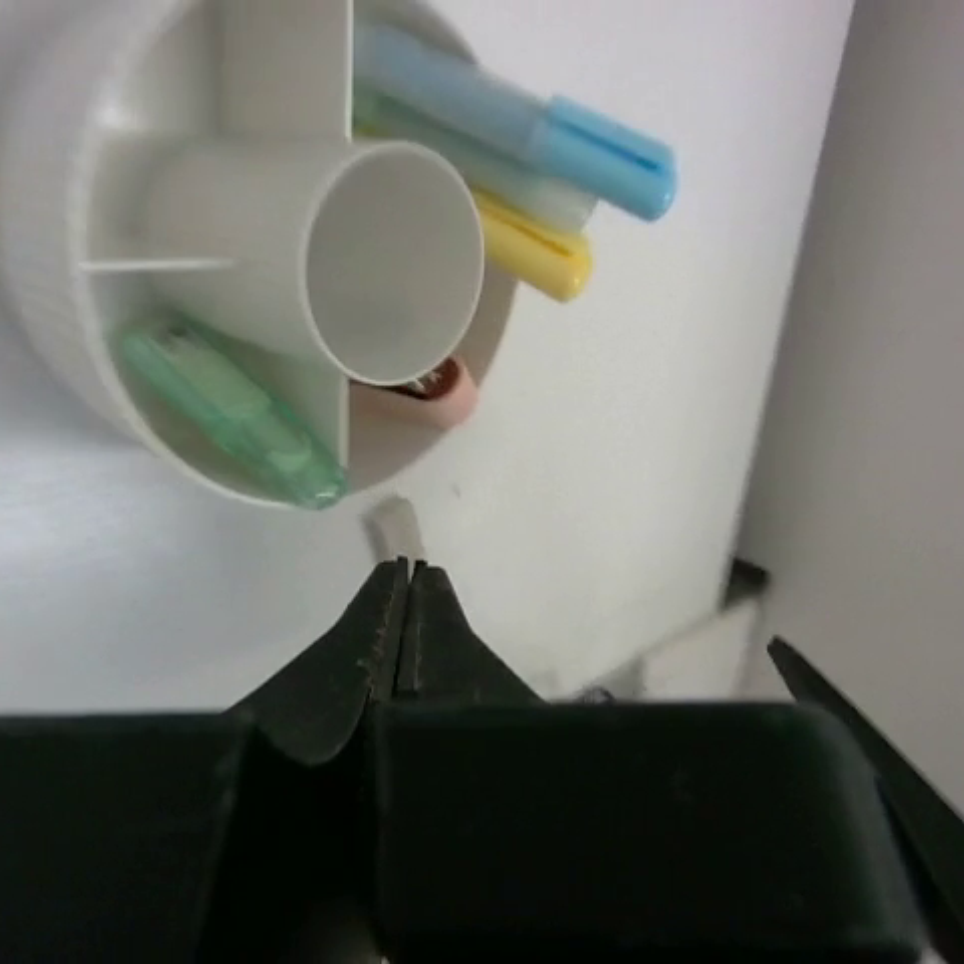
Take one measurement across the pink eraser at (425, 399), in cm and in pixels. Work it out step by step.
Physical size ~ 3.3 cm
Edge pixels: (382, 413), (475, 385)
Size in pixels = sqrt((475 - 382)**2 + (413 - 385)**2) = 97 px
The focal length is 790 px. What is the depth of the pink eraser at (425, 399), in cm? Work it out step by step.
Distance from the camera = focal length * physical size / size in pixels = 790 * 3.3 / 97 = 26.9 cm
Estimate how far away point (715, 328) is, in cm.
56.2
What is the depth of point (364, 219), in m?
0.23
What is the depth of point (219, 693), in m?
0.36
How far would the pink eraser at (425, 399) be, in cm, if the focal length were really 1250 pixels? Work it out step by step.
Distance from the camera = focal length * physical size / size in pixels = 1250 * 3.3 / 97 = 42.5 cm
